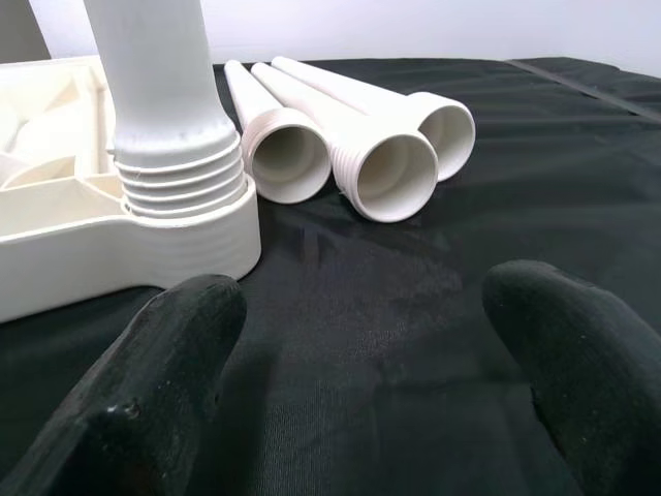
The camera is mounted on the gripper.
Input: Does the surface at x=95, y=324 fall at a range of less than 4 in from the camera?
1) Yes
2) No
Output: 2)
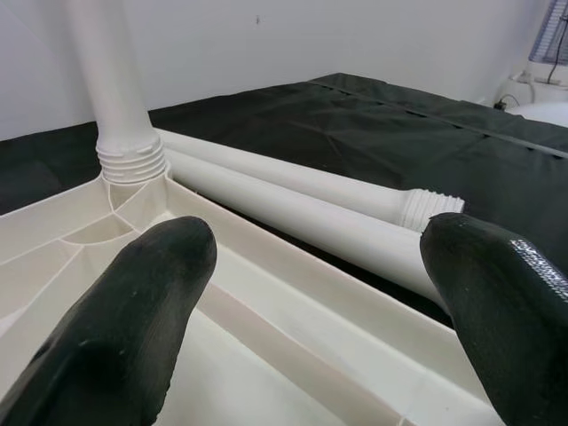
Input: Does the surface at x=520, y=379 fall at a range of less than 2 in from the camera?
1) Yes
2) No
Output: 2)
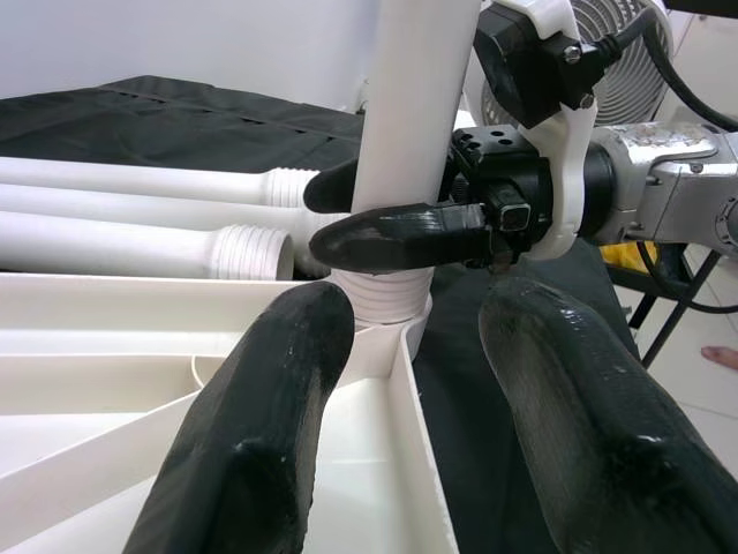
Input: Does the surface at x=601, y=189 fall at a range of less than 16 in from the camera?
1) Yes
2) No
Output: 1)
